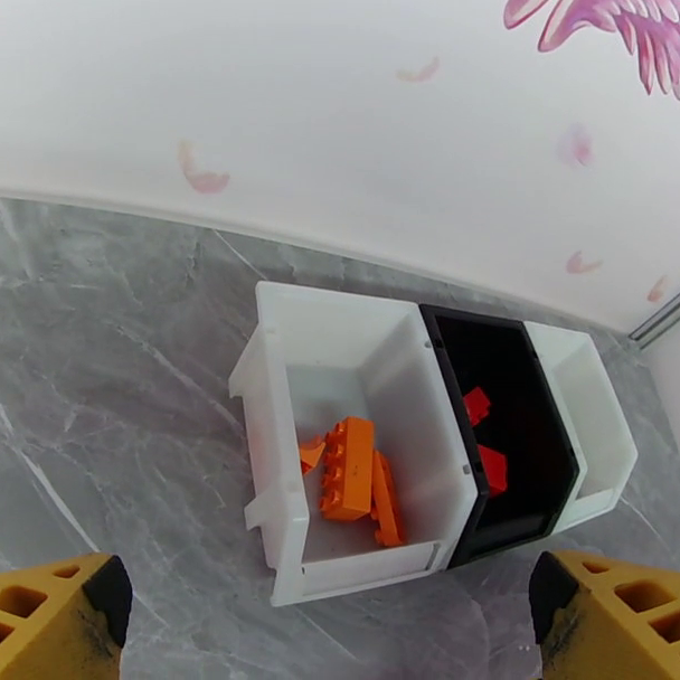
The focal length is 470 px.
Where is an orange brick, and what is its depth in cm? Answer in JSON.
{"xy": [345, 501], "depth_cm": 27.5}
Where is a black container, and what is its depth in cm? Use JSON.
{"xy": [484, 352], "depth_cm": 39.7}
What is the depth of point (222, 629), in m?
0.232
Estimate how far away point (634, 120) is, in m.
0.361
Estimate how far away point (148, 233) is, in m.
0.358
